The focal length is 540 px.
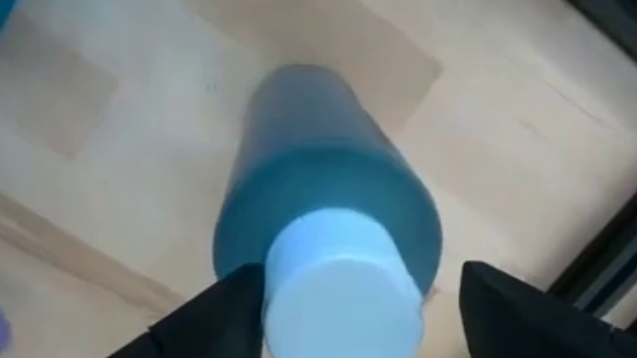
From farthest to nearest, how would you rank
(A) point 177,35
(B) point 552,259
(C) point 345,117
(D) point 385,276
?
(B) point 552,259 → (A) point 177,35 → (C) point 345,117 → (D) point 385,276

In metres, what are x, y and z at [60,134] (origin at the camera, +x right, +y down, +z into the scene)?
(-0.114, -0.020, 0.239)

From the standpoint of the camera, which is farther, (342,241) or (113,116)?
(113,116)

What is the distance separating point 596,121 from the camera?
0.822ft

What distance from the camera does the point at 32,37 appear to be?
0.227 m

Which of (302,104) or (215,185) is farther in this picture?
(215,185)

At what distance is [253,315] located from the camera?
9.2cm

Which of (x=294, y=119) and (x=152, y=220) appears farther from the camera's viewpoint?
(x=152, y=220)

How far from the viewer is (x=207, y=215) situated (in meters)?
0.254

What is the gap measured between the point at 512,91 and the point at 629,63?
5.5 cm

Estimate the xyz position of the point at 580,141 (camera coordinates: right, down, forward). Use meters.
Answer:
(0.123, -0.018, 0.253)

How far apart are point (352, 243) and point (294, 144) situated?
0.120 ft

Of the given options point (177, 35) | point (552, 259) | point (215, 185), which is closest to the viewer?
point (177, 35)

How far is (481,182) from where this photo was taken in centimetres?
25.7

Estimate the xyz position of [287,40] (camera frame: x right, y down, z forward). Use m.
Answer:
(-0.013, -0.059, 0.233)

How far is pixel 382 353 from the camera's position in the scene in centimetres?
9.0

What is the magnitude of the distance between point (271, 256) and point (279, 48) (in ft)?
0.499

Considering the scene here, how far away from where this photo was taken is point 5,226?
0.822 feet

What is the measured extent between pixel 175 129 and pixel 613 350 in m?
0.207

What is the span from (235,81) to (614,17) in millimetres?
160

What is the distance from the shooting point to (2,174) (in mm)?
243

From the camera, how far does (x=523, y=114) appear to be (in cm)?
24.8

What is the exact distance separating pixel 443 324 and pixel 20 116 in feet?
0.739
